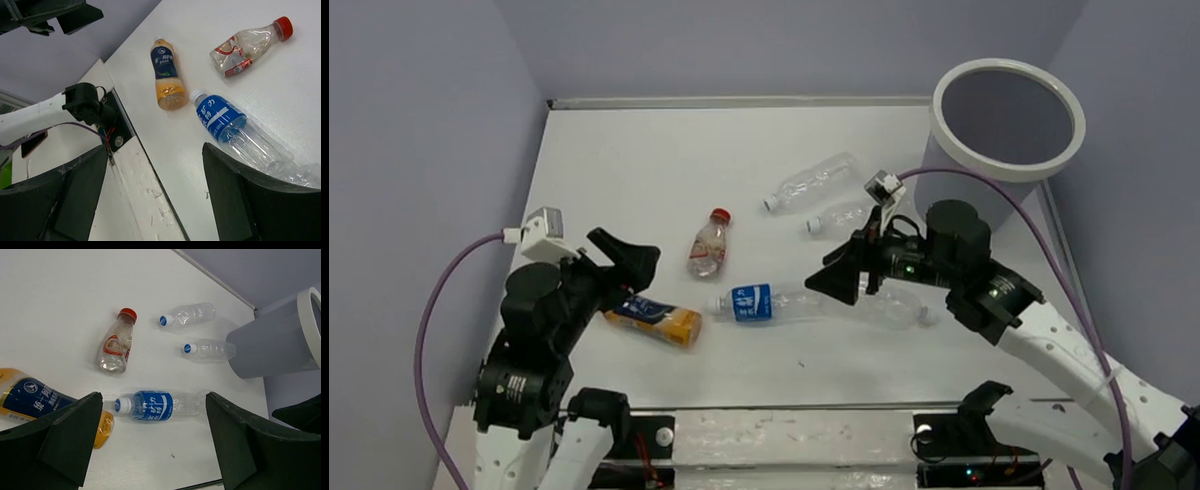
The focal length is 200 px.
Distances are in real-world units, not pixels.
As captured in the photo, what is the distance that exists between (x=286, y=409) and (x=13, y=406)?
41.3cm

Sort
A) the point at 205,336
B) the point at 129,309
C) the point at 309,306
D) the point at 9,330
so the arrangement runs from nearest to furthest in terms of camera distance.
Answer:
1. the point at 9,330
2. the point at 129,309
3. the point at 309,306
4. the point at 205,336

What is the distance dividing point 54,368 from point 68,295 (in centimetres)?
15.0

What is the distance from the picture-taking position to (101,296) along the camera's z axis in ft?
1.403

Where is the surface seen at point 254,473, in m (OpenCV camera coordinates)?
(0.035, 0.038, 0.073)

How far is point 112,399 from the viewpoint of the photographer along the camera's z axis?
394mm

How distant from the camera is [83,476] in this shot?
0.116 metres

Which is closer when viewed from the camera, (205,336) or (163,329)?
(163,329)

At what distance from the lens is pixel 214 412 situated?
0.414 feet

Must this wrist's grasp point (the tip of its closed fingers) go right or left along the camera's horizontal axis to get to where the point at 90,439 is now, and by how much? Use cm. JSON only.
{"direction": "left", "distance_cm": 4.0}

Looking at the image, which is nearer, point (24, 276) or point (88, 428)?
point (88, 428)

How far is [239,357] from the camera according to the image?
0.670 m

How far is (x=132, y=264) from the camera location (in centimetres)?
50.5

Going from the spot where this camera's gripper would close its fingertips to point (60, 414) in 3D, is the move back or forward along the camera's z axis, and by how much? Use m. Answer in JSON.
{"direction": "back", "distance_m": 0.053}

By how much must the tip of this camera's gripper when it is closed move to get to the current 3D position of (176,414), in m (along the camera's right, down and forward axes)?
(0.040, 0.088, 0.339)

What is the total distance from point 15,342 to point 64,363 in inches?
3.09

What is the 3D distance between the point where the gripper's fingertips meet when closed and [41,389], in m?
0.210

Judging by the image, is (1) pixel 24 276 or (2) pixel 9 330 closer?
(2) pixel 9 330

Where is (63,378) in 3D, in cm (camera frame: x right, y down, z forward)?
(-17.4, 1.1, 34.5)

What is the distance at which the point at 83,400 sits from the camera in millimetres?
118

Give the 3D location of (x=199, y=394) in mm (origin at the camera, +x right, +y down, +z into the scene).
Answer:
(107, 64, 562)

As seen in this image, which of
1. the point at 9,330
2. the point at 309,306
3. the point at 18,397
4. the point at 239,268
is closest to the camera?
the point at 18,397

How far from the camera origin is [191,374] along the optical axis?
0.558m

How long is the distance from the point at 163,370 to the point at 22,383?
0.304m

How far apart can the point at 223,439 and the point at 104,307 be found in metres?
0.397

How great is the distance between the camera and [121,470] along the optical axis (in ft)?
1.234

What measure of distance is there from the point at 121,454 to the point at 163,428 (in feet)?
0.379
